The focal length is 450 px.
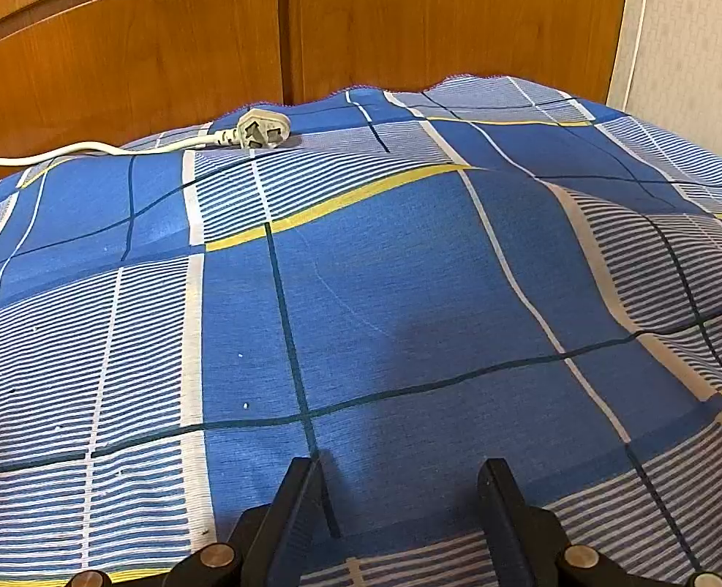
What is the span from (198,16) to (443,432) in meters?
0.392

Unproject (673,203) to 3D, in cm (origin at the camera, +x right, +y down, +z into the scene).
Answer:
(22.0, -7.2, 26.2)

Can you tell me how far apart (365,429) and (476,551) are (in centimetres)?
5.0

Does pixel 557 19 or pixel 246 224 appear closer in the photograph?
pixel 246 224

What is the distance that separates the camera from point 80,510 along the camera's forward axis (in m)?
0.107

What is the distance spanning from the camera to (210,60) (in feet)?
1.169

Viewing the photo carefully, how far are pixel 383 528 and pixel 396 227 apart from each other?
13.1cm

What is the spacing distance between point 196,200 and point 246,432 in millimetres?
145

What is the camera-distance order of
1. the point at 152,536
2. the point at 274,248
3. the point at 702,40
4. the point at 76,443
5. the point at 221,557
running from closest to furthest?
the point at 221,557, the point at 152,536, the point at 76,443, the point at 274,248, the point at 702,40

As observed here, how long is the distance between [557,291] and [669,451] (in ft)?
0.274

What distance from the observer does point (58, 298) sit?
0.621 ft

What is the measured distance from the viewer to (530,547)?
7.1 centimetres

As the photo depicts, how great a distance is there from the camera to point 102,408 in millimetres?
138

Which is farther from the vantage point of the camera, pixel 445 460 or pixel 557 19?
pixel 557 19

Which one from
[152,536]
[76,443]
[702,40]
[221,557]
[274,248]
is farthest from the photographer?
[702,40]

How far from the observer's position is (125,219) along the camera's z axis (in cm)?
23.7

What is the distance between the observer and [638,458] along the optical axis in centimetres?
11.5

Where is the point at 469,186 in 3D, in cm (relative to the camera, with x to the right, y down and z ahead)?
(4.9, -5.1, 20.1)

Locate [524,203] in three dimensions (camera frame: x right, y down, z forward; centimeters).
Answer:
(7.4, -4.3, 19.4)

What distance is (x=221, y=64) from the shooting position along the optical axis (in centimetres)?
36.2

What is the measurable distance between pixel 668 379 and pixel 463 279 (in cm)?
9.3

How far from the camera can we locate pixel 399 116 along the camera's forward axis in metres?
0.346

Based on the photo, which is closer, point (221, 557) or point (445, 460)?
point (221, 557)
